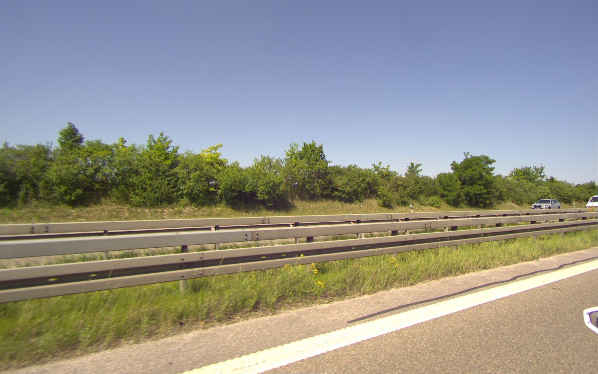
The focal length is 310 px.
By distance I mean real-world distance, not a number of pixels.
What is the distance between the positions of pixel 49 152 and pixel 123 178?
20.3 ft

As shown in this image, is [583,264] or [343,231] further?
[583,264]

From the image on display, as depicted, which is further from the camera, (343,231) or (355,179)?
(355,179)

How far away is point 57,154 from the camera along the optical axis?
86.5 feet

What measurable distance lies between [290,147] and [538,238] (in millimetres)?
33187

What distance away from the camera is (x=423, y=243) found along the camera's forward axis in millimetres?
6060

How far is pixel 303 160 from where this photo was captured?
37047mm

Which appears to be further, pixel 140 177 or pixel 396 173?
pixel 396 173

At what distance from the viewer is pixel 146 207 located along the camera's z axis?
89.8 ft

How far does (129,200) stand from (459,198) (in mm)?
50143

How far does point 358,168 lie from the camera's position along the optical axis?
41956mm

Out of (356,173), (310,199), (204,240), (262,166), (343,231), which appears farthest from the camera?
(356,173)

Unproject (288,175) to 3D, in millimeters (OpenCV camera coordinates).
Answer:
(-1512, -1567, 36665)

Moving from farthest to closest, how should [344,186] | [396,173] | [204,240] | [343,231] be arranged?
[396,173] > [344,186] > [343,231] > [204,240]

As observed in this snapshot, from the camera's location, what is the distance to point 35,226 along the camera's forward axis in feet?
16.1

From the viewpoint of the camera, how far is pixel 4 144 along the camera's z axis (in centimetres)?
2493

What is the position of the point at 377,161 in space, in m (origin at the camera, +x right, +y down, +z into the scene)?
(11.66, -4.10, 46.76)

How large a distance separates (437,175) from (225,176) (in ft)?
121

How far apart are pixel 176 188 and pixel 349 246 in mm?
28086

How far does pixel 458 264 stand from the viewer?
5845 millimetres

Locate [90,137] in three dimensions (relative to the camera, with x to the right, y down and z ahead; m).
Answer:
(-19.02, -4.48, 27.69)

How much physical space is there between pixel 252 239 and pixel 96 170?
98.3 ft

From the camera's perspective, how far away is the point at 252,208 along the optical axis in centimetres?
3242
